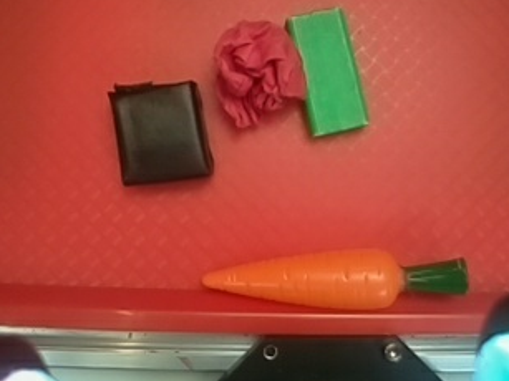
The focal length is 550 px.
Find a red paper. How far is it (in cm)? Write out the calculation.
Pixel: (254, 73)
Endpoints: (233, 27), (275, 111)
Apparent span = √((275 − 233)² + (111 − 27)²) = 94 px
Real span ≈ 4.3 cm
Depth = focal length × real span / apparent span = 550 × 4.3 / 94 = 25.2 cm
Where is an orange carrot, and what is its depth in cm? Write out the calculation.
Pixel: (327, 277)
Endpoints: (203, 280), (468, 280)
Apparent span = 468 − 203 = 265 px
Real span ≈ 12.6 cm
Depth = focal length × real span / apparent span = 550 × 12.6 / 265 = 26.2 cm
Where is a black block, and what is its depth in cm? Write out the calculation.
Pixel: (161, 131)
Endpoints: (154, 84), (169, 181)
Apparent span = √((169 − 154)² + (181 − 84)²) = 98 px
Real span ≈ 4.6 cm
Depth = focal length × real span / apparent span = 550 × 4.6 / 98 = 25.8 cm
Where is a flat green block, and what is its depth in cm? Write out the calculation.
Pixel: (327, 73)
Endpoints: (315, 11), (341, 133)
Apparent span = √((341 − 315)² + (133 − 11)²) = 125 px
Real span ≈ 6.2 cm
Depth = focal length × real span / apparent span = 550 × 6.2 / 125 = 27.3 cm
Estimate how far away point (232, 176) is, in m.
0.275
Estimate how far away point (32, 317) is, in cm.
25.7
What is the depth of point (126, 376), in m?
0.267
